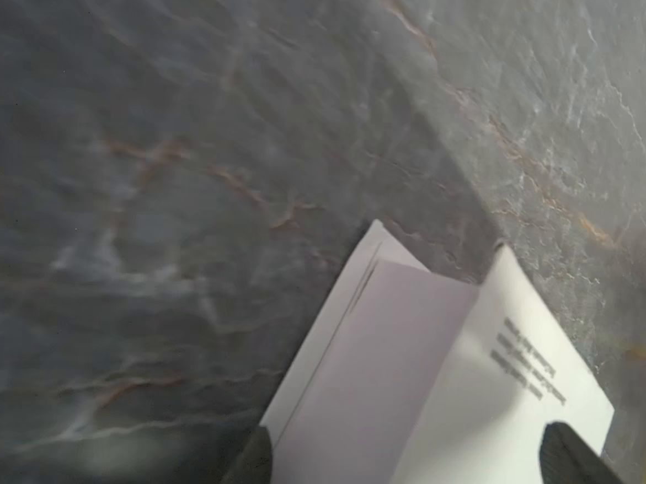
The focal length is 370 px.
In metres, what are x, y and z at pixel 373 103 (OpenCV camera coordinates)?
(0.016, -0.039, 0.112)

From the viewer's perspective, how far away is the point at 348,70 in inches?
4.17

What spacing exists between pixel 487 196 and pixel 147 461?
0.452 ft

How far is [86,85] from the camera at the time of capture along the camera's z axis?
79mm

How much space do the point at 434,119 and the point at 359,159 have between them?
0.035 metres

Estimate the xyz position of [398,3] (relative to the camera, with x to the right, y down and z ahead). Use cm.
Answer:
(2.4, -6.9, 11.1)

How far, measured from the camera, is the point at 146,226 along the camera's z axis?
8.7 cm

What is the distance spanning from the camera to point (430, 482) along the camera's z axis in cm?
8.3

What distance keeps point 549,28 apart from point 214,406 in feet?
0.636

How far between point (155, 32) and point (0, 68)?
2.5 centimetres

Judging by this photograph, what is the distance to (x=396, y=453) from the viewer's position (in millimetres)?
79

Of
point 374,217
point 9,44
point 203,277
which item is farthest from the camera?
point 374,217

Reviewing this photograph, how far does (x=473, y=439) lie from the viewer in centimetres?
8.9

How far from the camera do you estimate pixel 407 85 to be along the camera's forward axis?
0.117 metres

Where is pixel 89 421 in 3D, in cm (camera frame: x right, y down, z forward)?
(-4.5, 3.4, 8.7)

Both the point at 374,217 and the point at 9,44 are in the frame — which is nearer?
the point at 9,44

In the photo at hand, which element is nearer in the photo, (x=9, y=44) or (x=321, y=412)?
(x=9, y=44)

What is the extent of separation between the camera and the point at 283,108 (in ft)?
0.323

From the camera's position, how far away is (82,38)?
7.7 centimetres

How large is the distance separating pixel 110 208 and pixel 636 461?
546 mm

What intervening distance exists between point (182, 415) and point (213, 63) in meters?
0.076

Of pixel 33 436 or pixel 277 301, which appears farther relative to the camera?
pixel 277 301

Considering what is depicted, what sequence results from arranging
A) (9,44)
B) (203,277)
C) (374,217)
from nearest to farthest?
(9,44) < (203,277) < (374,217)
